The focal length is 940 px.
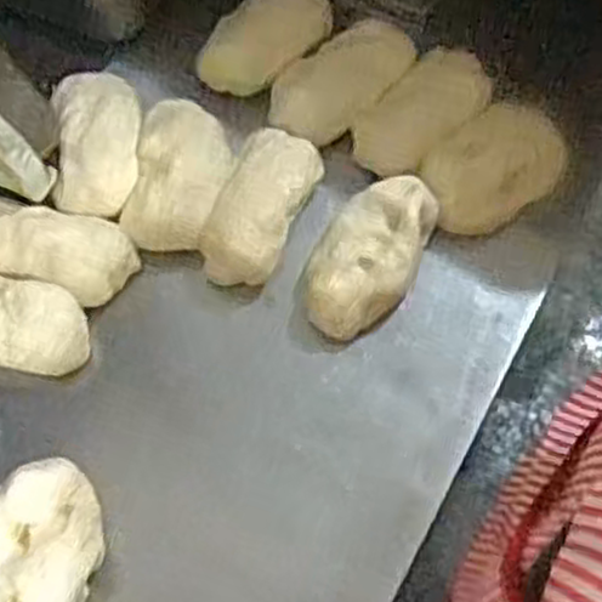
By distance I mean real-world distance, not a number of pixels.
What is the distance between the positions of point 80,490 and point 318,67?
11.15 inches

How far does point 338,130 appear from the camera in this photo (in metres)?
0.57

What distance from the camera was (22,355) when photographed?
50.3 centimetres

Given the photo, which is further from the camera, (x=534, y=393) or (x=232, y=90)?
(x=534, y=393)

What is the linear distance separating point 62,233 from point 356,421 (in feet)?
0.64

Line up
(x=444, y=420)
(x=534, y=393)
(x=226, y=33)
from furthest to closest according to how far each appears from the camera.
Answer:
(x=534, y=393)
(x=226, y=33)
(x=444, y=420)

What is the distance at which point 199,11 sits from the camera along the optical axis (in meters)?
0.68

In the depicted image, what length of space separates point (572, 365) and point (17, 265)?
101.8 cm

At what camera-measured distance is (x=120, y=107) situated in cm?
54.7

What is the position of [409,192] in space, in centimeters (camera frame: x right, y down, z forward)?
(6.0, -6.0, 52.5)

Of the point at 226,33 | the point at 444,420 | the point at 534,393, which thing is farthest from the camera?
the point at 534,393

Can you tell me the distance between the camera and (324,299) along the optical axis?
0.51 m

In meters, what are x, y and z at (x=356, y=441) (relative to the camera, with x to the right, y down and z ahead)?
(0.030, 0.077, 0.512)

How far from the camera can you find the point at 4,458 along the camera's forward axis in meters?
0.52

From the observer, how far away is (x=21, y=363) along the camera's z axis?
0.51 metres

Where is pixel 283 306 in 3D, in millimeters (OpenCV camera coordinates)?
(-10, 3, 539)

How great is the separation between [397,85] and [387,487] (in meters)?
0.23

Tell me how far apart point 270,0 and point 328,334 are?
217 mm

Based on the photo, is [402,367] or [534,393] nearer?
[402,367]

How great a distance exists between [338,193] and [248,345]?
0.11 meters

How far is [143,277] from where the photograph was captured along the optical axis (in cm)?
53.5

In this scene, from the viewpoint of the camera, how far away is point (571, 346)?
138.7 centimetres

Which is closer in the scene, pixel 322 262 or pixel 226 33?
pixel 322 262
